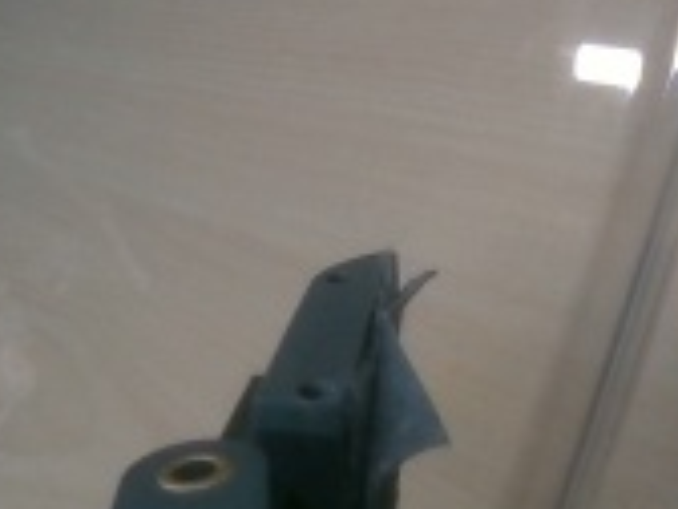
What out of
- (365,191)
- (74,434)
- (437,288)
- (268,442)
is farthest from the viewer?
(74,434)

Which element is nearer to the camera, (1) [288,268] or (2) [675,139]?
(2) [675,139]

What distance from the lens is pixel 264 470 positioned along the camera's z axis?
0.07 metres

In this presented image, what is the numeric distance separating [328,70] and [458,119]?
1.56 inches

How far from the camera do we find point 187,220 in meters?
0.19

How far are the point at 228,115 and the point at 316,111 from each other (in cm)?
2.7

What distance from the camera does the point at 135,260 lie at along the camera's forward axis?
200 mm

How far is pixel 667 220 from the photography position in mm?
108

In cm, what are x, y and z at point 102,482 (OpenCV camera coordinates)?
(-4.5, 4.5, 18.0)

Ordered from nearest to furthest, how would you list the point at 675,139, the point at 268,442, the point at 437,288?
the point at 268,442 < the point at 675,139 < the point at 437,288

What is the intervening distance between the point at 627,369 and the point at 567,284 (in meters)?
0.02

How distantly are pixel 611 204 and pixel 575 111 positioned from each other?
0.02 meters

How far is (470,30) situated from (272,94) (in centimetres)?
4.9

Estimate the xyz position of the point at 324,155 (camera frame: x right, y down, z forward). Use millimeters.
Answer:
(-2, -19, 175)

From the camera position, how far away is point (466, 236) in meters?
0.14

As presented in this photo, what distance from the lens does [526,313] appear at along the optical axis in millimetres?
120

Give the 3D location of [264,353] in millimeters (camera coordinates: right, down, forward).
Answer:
(-13, 18, 166)

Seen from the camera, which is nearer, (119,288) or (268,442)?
(268,442)

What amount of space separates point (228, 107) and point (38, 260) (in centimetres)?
6.3

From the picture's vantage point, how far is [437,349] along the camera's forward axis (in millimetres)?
131

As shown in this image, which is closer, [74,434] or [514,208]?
[514,208]

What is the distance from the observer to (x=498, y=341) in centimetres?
12.2

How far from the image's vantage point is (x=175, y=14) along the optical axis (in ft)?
0.76
